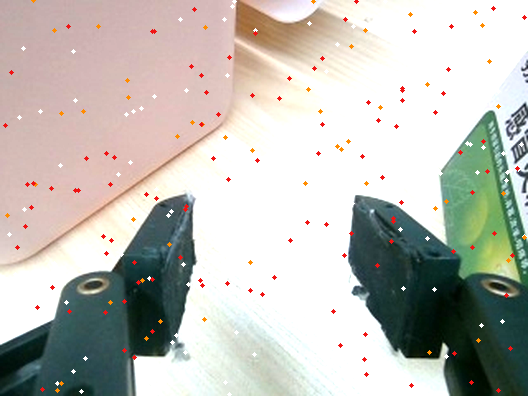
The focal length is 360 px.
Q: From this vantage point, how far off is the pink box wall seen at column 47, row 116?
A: Around 0.114 meters.
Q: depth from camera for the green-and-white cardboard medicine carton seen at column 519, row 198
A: Around 0.126 meters.
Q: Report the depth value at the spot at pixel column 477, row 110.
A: Around 0.226 meters.
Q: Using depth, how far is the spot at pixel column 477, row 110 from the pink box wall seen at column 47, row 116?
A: Around 0.233 meters.
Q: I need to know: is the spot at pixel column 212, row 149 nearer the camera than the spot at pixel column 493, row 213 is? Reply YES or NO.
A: NO.
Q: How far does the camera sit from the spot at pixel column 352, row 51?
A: Around 0.251 meters.
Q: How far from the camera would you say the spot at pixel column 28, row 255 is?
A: Around 0.142 meters.
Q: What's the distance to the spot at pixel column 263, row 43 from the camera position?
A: Around 0.248 meters.
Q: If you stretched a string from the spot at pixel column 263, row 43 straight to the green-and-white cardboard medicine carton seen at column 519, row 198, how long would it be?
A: Around 0.184 meters.
